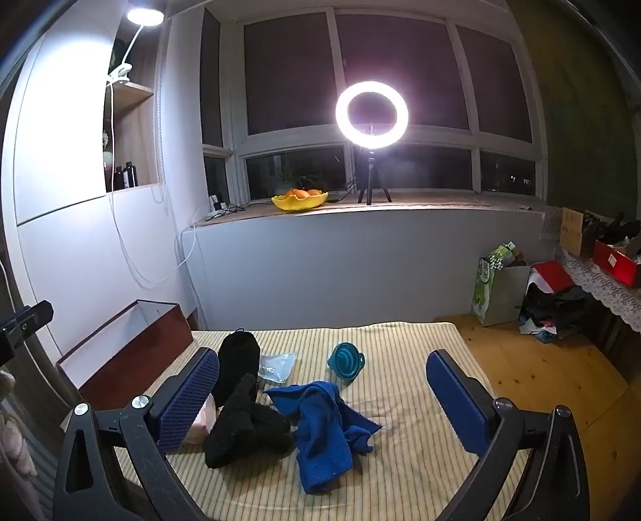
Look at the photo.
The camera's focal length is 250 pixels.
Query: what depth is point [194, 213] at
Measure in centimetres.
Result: approximately 92.9cm
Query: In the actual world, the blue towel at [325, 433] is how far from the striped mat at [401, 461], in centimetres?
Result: approximately 10.4cm
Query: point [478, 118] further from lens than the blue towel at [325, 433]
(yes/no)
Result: yes
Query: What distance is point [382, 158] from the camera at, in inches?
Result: approximately 53.1in
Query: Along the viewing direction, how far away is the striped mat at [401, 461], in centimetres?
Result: approximately 23.1cm
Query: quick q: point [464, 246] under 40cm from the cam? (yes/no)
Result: no
